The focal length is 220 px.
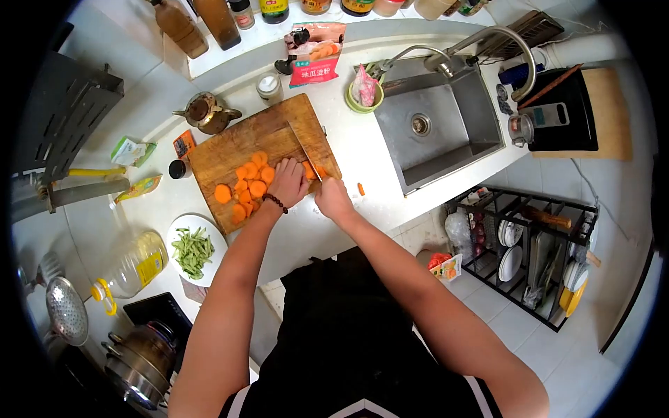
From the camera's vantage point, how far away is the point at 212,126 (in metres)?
0.467

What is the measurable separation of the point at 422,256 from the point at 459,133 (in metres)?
1.114

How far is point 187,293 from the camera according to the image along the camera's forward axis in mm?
604

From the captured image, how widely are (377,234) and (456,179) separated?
48.5 centimetres

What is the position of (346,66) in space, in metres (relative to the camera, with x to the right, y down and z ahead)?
(0.033, -0.438, 0.557)

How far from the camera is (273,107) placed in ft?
1.736

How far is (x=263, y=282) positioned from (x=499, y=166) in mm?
1022

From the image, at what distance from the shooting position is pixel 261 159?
1.801 ft

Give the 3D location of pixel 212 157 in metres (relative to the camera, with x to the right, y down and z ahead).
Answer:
(-0.344, -0.142, 0.526)

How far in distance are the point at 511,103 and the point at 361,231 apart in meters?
0.952

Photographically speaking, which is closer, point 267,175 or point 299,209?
point 267,175

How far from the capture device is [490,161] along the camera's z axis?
0.702m

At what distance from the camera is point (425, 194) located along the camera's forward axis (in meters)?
0.679

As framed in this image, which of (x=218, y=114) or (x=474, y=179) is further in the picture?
(x=474, y=179)

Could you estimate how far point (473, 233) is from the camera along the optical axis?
1.240m

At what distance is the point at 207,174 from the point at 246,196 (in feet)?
0.459

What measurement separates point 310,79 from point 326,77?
4.6cm

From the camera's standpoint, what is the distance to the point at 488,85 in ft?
2.135

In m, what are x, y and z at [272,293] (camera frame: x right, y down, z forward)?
(-0.444, 0.606, 1.409)

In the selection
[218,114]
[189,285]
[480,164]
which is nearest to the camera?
[218,114]

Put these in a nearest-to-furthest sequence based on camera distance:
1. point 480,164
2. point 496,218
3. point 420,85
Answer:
point 480,164
point 420,85
point 496,218

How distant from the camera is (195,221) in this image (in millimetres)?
566
